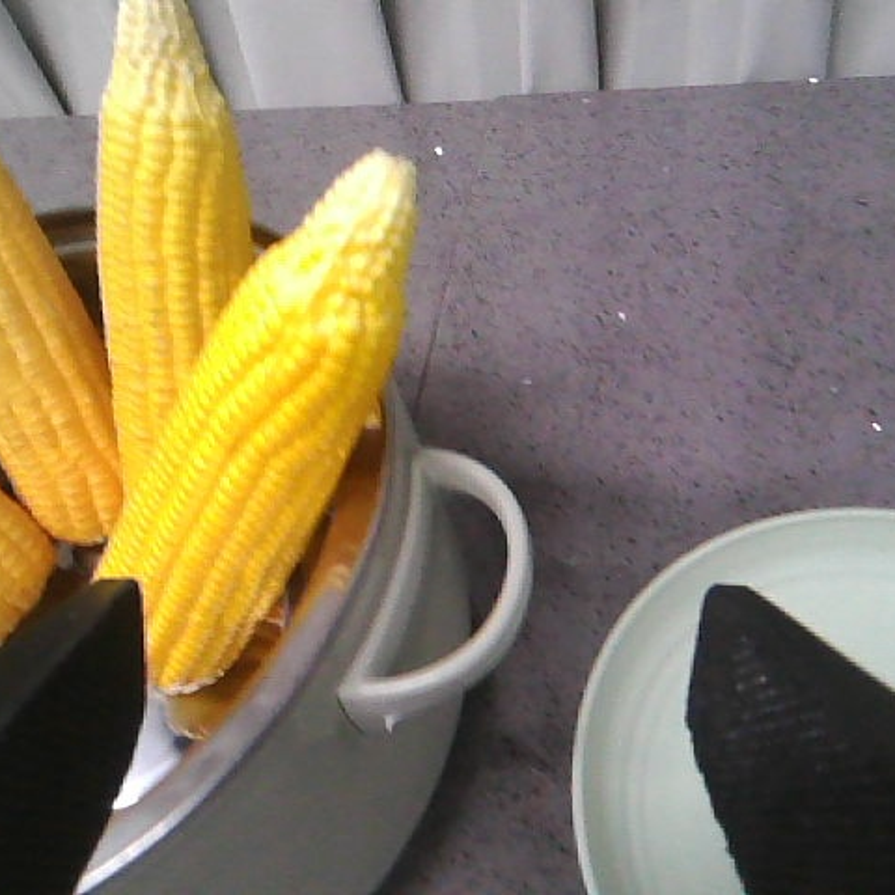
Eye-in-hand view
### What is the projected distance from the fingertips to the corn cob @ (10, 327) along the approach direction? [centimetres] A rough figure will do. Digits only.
19

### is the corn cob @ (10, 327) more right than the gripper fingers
no

